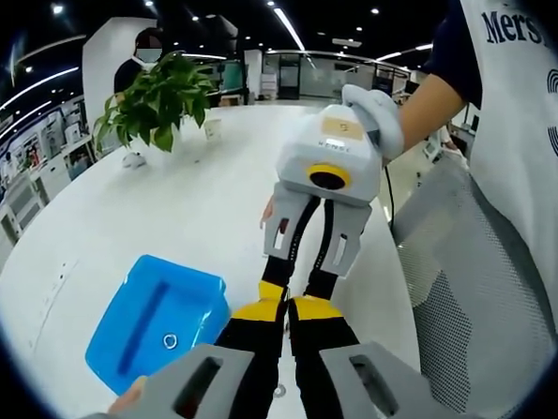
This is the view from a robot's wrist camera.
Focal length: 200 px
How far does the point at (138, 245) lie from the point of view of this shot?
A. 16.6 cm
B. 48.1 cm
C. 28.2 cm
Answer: C
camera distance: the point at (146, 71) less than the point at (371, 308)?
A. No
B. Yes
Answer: A
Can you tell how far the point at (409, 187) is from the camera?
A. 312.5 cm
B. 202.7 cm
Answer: B
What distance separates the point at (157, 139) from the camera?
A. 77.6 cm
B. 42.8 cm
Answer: B
